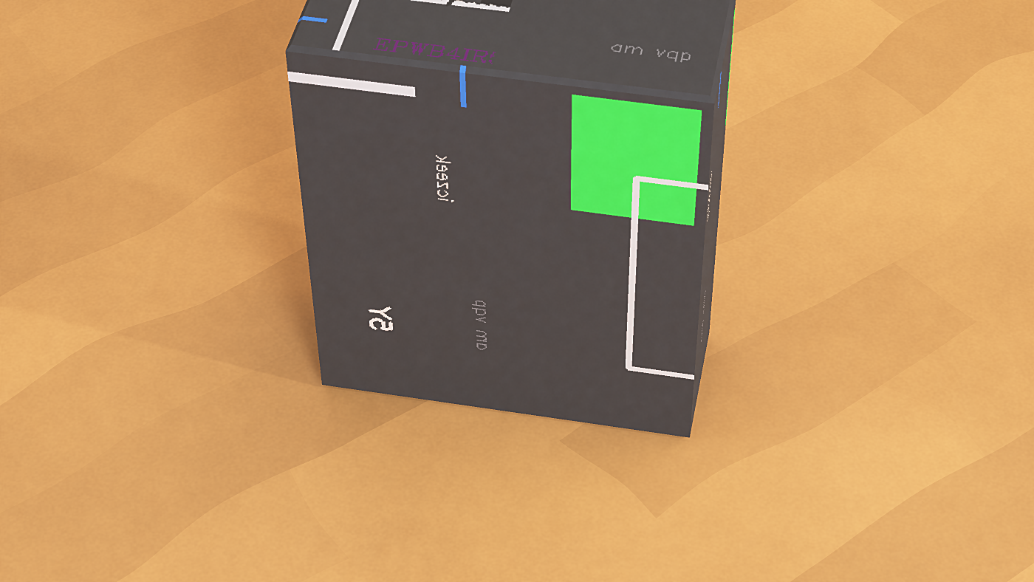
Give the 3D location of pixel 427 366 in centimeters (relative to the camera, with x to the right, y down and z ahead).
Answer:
(-1.6, 1.4, 39.1)

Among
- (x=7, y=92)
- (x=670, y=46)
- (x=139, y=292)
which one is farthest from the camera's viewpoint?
(x=7, y=92)

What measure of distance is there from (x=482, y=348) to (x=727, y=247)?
0.213 ft

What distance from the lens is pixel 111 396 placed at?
40.0 cm

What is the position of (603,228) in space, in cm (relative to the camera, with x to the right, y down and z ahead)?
(1.4, -1.0, 35.7)

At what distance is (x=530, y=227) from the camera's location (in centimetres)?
36.0

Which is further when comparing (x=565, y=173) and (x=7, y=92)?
(x=7, y=92)

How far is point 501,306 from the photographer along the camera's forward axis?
376mm

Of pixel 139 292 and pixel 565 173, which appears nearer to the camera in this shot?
pixel 565 173

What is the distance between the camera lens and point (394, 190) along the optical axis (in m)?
0.36

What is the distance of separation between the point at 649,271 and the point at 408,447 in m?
0.06

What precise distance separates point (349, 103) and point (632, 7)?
0.05 m

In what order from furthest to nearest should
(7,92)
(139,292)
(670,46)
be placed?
1. (7,92)
2. (139,292)
3. (670,46)

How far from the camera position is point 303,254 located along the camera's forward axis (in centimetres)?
42.5

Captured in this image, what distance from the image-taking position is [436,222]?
364 millimetres

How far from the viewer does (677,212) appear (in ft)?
1.15

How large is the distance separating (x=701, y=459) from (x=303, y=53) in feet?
0.34

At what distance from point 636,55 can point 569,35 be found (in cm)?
1.2

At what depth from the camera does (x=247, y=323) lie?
41.2 centimetres

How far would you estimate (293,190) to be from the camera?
0.44 m

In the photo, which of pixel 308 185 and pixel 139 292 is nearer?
pixel 308 185

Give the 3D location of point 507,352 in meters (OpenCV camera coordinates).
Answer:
(-0.002, 0.011, 0.384)

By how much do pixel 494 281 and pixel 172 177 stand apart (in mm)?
98
